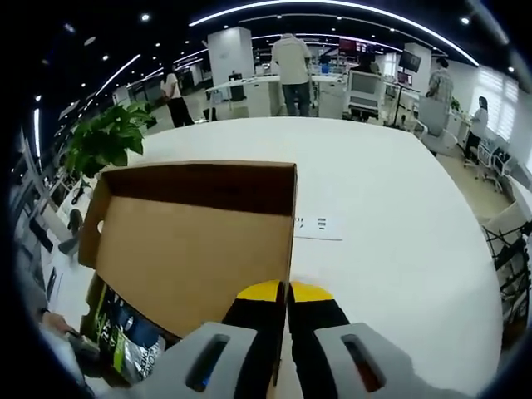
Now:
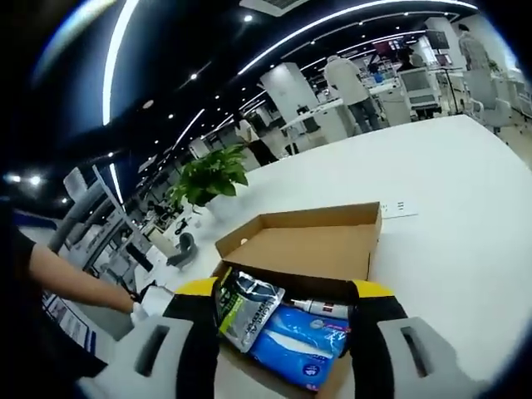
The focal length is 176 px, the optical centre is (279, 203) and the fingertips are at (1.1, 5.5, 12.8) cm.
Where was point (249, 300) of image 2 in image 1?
[130, 341]
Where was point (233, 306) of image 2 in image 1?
[117, 343]
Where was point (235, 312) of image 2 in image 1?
[121, 351]
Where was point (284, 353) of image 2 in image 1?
out of view
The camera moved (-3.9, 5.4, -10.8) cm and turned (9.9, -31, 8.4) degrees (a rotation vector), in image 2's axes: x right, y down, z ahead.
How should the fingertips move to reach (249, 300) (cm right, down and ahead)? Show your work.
In image 1: (130, 341)
Lens distortion: too large to triangulate
Estimated depth ≈ 24.9 cm
Right of the camera ≈ -4.8 cm
Down from the camera ≈ 15.7 cm
Offset = (right, down, depth) − fingertips = (-4.8, 15.7, 24.9) − (1.1, 5.5, 12.8) = (-5.9, 10.2, 12.1) cm
Between the fingers? no
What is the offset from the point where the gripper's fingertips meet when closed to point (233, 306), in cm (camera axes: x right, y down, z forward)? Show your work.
In image 1: (117, 343)
Lens distortion: too large to triangulate
Estimated depth ≈ 25.4 cm
Right of the camera ≈ -7.8 cm
Down from the camera ≈ 17.7 cm
Offset = (right, down, depth) − fingertips = (-7.8, 17.7, 25.4) − (1.1, 5.5, 12.8) = (-8.9, 12.2, 12.6) cm
Between the fingers? no
